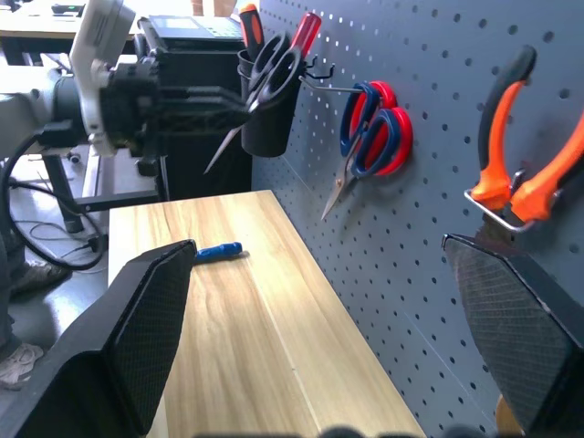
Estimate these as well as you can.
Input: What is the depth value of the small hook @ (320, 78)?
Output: 421 millimeters
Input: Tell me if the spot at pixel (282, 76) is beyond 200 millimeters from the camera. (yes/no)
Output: yes
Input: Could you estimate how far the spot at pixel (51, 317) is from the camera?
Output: 1157 millimeters
